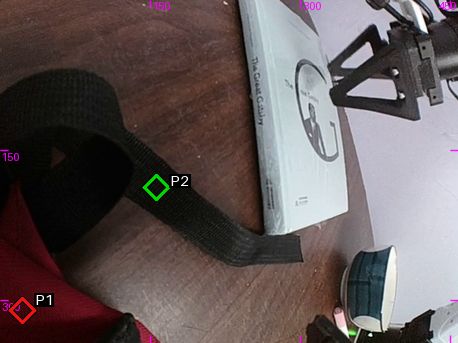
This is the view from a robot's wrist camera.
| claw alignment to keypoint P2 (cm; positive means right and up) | [-3.3, 3.2] |
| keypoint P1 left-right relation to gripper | left |
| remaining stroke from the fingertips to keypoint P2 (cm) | 5.8 |
